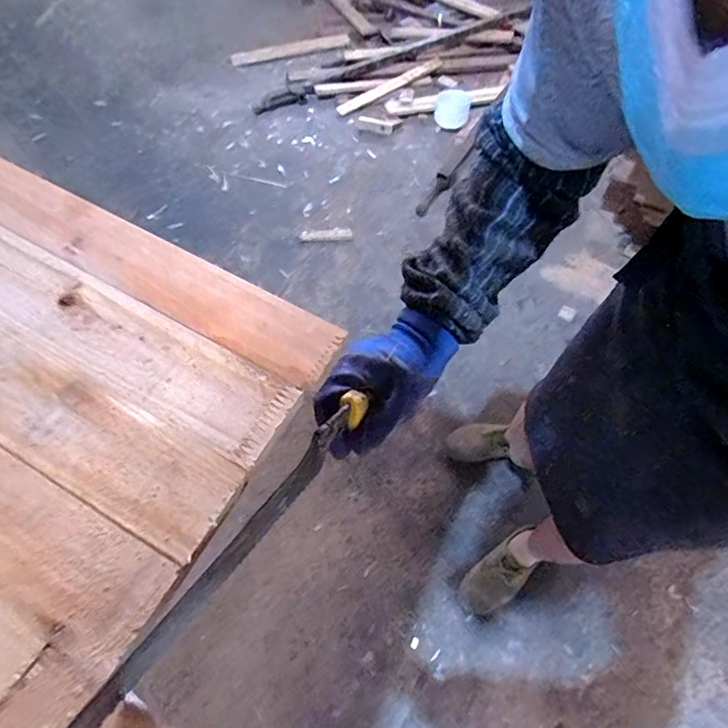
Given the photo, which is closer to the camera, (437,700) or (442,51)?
(437,700)

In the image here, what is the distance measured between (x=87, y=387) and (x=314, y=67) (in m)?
1.67

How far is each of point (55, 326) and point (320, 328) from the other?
17.2 cm

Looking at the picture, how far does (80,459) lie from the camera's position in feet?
0.91

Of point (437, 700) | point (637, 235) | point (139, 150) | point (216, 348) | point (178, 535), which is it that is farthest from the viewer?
point (139, 150)

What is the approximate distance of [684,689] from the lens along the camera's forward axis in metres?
0.92

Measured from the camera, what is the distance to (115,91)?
1.57 meters

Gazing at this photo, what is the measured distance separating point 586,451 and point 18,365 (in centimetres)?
66.4

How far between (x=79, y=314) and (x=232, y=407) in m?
0.13

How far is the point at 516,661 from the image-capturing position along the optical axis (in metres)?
0.94

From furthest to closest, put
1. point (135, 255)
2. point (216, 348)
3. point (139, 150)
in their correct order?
point (139, 150)
point (135, 255)
point (216, 348)

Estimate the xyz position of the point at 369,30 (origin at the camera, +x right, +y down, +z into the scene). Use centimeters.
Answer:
(1.9, -116.0, 168.3)

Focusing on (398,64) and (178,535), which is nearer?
(178,535)

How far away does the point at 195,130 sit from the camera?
1.54 m

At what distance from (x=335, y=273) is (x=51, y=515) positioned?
116.1cm

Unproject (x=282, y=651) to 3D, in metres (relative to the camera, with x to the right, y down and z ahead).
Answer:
(-0.159, 0.561, 0.944)

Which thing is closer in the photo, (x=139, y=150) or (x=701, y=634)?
(x=701, y=634)

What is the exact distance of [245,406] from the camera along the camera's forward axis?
0.29 metres

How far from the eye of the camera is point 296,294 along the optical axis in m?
1.34

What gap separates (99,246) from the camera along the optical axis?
0.34 meters

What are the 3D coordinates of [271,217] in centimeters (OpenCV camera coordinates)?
(-27.4, -43.5, 143.4)

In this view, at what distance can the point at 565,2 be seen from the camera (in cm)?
24.3

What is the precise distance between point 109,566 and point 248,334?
151 mm
